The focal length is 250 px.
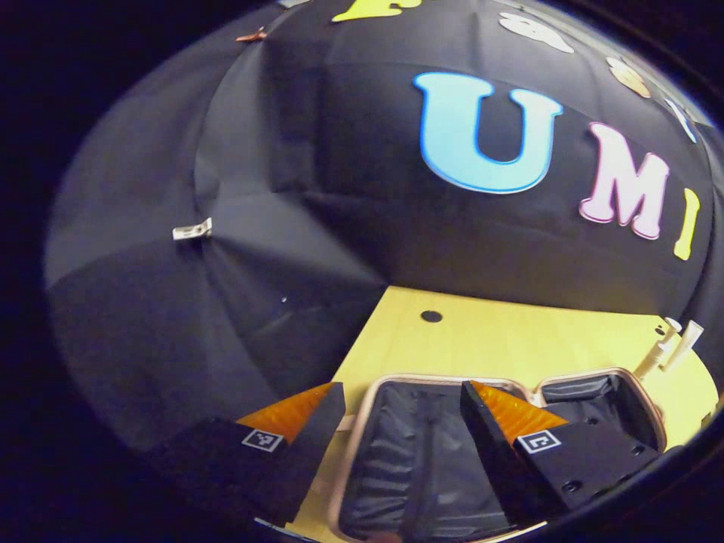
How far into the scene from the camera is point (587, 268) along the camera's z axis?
0.443 metres

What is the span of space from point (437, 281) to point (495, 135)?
441 mm

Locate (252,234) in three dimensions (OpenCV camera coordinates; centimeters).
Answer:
(-25.0, -9.2, 50.5)

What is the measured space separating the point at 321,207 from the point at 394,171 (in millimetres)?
192

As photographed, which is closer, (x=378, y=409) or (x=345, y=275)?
(x=378, y=409)

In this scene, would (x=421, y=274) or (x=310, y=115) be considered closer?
(x=310, y=115)

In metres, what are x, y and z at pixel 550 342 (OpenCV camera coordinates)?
(0.425, 0.188, 0.417)

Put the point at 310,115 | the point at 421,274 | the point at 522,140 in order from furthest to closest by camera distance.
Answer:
the point at 421,274
the point at 310,115
the point at 522,140

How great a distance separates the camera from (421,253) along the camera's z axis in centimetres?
58.7

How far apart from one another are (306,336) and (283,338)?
0.235 feet

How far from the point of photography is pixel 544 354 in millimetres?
383

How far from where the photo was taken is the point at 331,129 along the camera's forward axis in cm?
43.1

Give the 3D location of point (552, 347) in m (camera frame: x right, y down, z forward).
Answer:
(0.420, 0.198, 0.401)

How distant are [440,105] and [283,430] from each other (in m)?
0.547

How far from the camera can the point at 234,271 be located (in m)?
0.492

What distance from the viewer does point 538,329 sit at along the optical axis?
46.9cm

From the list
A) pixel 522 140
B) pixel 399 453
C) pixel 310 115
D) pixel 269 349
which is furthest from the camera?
pixel 269 349

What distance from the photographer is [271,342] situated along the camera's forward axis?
54.4cm

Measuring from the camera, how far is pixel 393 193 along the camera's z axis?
496 millimetres

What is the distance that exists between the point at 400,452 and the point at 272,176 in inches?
23.46

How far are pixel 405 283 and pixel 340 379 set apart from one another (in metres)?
0.375

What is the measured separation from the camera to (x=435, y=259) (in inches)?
22.99

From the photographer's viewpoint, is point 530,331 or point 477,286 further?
point 477,286
